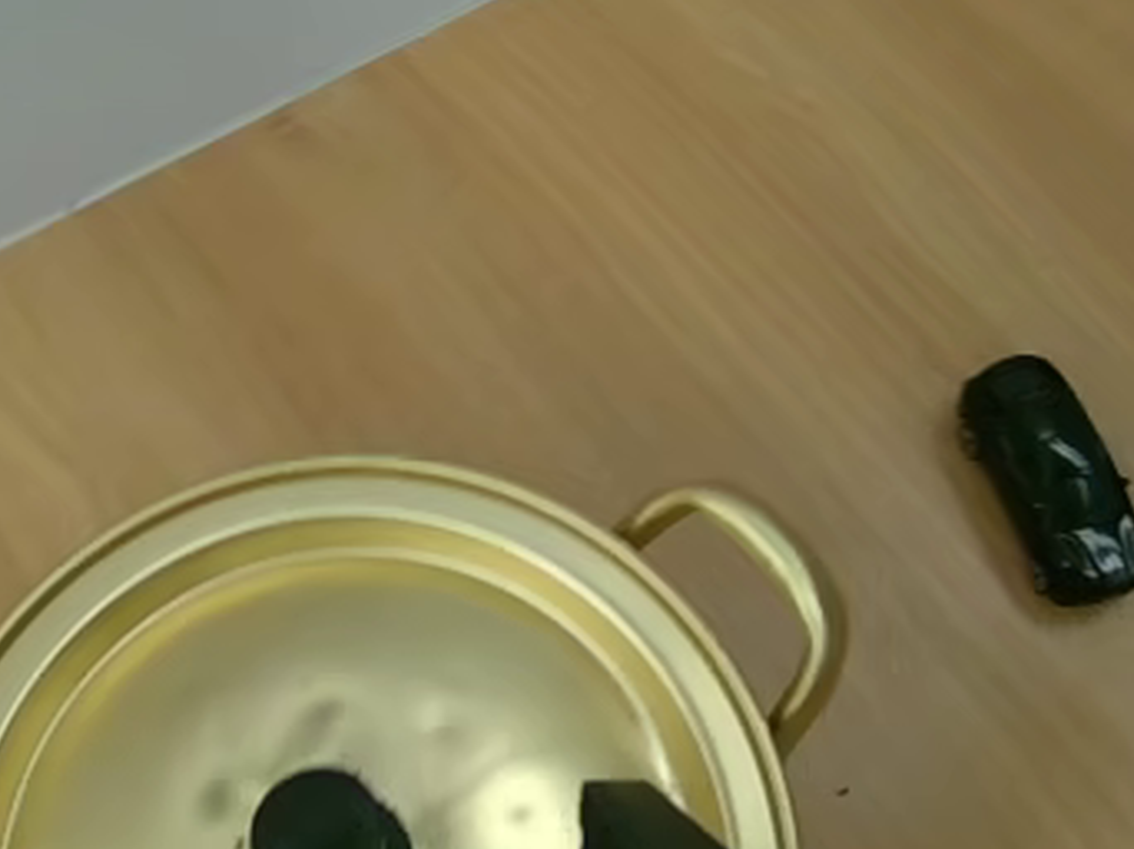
Length of the car @ 1029,429 (longest side) in m?
Answer:
0.066
Would a ruler show the car @ 1029,429 as wider than 0.01 metres?
Answer:
Yes.
Which object lies further away from the lens, the lid knob @ 326,844 or the car @ 1029,429?
Answer:
car
